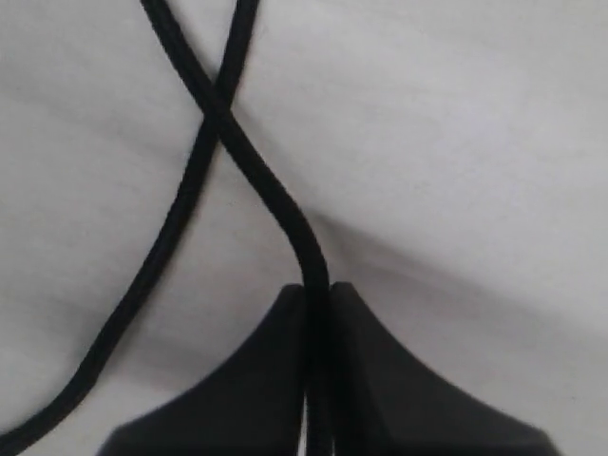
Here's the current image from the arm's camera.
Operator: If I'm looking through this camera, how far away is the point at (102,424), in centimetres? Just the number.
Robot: 17.0
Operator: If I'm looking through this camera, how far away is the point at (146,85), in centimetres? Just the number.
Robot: 14.7
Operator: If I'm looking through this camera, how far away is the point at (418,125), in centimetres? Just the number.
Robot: 15.3
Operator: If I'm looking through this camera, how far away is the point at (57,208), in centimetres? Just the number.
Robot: 15.3
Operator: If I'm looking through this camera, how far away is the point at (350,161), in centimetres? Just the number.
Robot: 15.4
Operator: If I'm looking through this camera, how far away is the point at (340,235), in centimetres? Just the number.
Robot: 15.9
